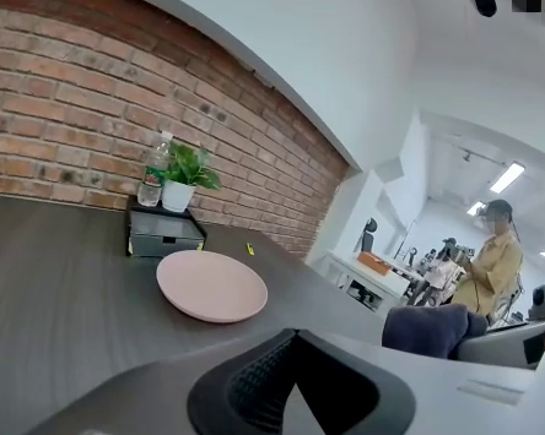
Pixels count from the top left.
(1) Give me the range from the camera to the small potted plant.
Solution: 0.6 m.
